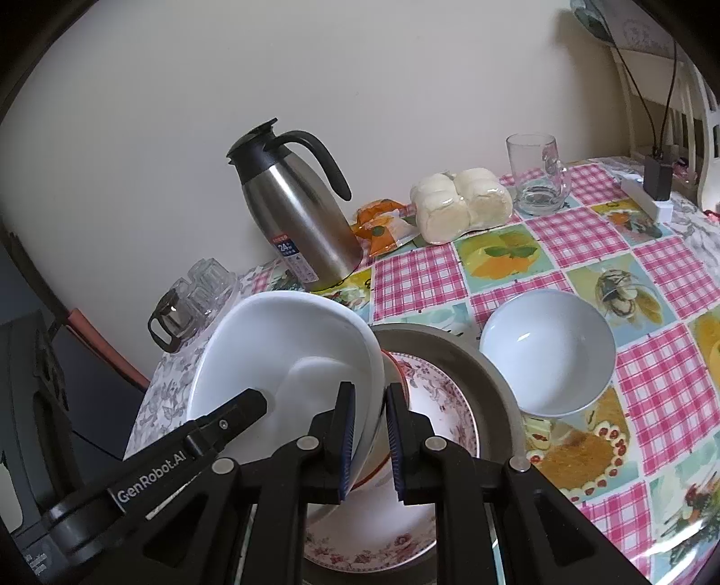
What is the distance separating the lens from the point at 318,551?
141 mm

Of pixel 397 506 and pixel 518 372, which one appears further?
pixel 518 372

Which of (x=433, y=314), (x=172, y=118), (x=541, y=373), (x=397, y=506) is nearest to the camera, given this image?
(x=397, y=506)

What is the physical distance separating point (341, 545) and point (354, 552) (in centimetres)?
1.3

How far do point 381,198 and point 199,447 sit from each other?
21.48 inches

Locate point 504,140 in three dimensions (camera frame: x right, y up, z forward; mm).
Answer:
(278, 353, 418)

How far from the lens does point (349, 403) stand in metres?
0.10

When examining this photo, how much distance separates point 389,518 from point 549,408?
145 mm

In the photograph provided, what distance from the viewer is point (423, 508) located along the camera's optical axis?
152 mm

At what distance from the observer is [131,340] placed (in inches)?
38.39

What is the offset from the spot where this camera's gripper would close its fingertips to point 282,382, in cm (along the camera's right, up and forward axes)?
(-5.3, -0.5, 3.6)

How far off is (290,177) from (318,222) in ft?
0.26

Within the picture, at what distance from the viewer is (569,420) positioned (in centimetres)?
17.0

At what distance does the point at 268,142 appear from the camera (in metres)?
0.31

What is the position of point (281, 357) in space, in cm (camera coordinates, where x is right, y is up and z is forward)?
(-5.1, -2.5, 16.5)

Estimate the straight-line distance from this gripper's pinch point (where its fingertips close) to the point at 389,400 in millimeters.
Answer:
27

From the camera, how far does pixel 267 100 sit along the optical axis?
0.39 metres

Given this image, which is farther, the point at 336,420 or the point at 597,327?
the point at 597,327

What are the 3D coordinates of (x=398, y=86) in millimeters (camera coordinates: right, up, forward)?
(62, 421, 370)

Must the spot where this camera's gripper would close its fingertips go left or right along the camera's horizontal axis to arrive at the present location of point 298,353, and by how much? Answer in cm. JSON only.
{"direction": "left", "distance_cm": 4.2}

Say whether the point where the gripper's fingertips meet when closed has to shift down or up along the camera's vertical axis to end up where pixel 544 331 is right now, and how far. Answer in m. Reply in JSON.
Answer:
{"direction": "up", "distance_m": 0.024}

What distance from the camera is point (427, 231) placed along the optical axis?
36.8 centimetres

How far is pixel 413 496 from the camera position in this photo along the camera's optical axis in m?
0.07

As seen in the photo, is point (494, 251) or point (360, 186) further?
point (360, 186)

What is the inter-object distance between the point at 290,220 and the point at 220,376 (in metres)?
0.28

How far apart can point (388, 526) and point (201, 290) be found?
0.57 metres

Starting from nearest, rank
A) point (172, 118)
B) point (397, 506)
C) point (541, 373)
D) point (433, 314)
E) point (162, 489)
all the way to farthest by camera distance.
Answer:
point (162, 489), point (397, 506), point (541, 373), point (433, 314), point (172, 118)
